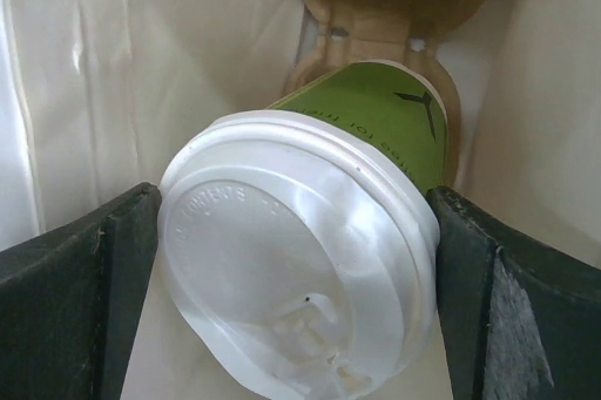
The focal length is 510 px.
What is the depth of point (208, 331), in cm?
13.7
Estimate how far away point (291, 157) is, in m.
0.118
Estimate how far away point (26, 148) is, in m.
0.114
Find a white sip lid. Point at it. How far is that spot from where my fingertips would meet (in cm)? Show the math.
Where the fingertips would meet: at (292, 196), depth ≈ 14.9 cm
White sip lid: at (298, 225), depth ≈ 11.6 cm
Forward = object depth - fingertip depth = 11.6 - 14.9 = -3.3 cm
Right of the fingertips ≈ 0.3 cm
Down from the fingertips ≈ 0.3 cm
Total distance = sqrt(forward^2 + right^2 + down^2) = sqrt((-3.3)^2 + 0.3^2 + 0.3^2) = 3.3 cm
